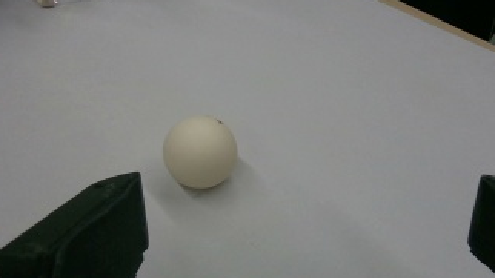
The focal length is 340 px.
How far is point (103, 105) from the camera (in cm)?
22.5
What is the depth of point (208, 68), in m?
0.27
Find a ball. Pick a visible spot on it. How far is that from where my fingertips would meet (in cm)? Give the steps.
Where the fingertips would meet: pixel (305, 183), depth ~ 11.2 cm
Ball: pixel (200, 152), depth ~ 16.7 cm
Ahead = object depth - fingertip depth = 16.7 - 11.2 = 5.5 cm
Right of the fingertips ~ -4.8 cm
Down from the fingertips ~ -1.2 cm
Distance = sqrt(ahead**2 + right**2 + down**2) = sqrt(5.5**2 + (-4.8)**2 + (-1.2)**2) = 7.4 cm
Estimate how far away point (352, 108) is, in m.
0.27
